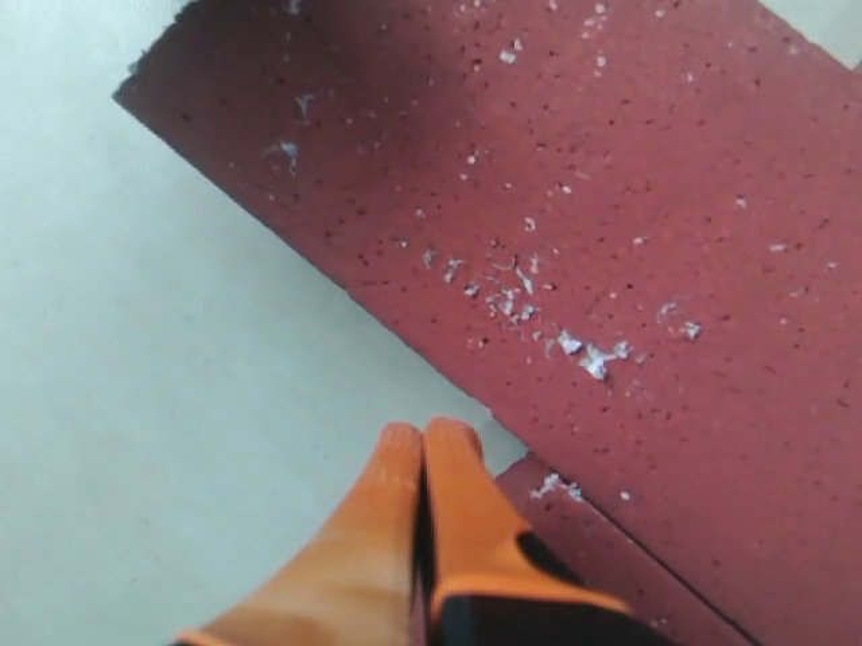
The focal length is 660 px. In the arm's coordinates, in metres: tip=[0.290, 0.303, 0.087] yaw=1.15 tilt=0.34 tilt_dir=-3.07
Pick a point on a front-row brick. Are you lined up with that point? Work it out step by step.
Front-row brick: pixel (594, 567)
Where the gripper would land: (451, 412)
Offset right in the image ≈ 0.036 m
Offset up in the image ≈ -0.036 m
Image right, in the arm's axes = (cos(yaw), sin(yaw)) = (cos(1.15), sin(1.15)) = (0.408, 0.913)
Image up, in the arm's axes = (-sin(yaw), cos(yaw)) = (-0.913, 0.408)
Move = offset right × image right + offset up × image up = 0.036 × (0.408, 0.913) + (-0.036) × (-0.913, 0.408) = (0.048, 0.018) m
Target = tip + move = (0.290, 0.303) + (0.048, 0.018) = (0.338, 0.321) m
Distance to move = √(0.048² + 0.018²) = 0.051 m
Lined up (within 0.02 m)? 0.051 ≥ 0.02, so no
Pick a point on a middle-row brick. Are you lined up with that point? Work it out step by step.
Middle-row brick: pixel (605, 244)
Where the gripper would land: (451, 412)
Offset right in the image ≈ 0.036 m
Offset up in the image ≈ 0.042 m
Image right, in the arm's axes = (cos(yaw), sin(yaw)) = (cos(1.15), sin(1.15)) = (0.408, 0.913)
Image up, in the arm's axes = (-sin(yaw), cos(yaw)) = (-0.913, 0.408)
Move = offset right × image right + offset up × image up = 0.036 × (0.408, 0.913) + 0.042 × (-0.913, 0.408) = (-0.024, 0.050) m
Target = tip + move = (0.290, 0.303) + (-0.024, 0.050) = (0.266, 0.353) m
Distance to move = √((-0.024)² + 0.050²) = 0.055 m
Lined up (within 0.02 m)? 0.055 ≥ 0.02, so no
